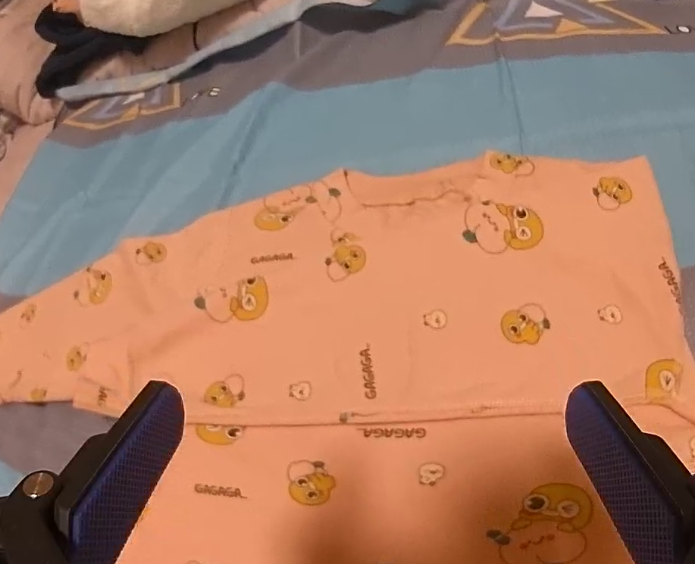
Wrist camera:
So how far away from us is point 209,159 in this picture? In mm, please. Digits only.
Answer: 419
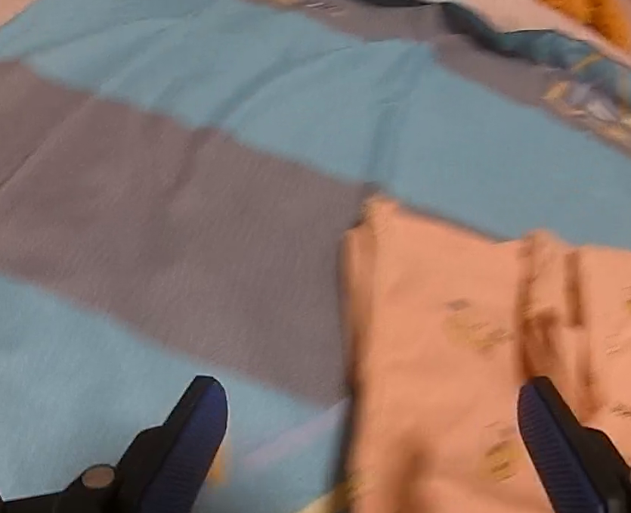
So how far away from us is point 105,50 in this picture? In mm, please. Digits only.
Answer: 348
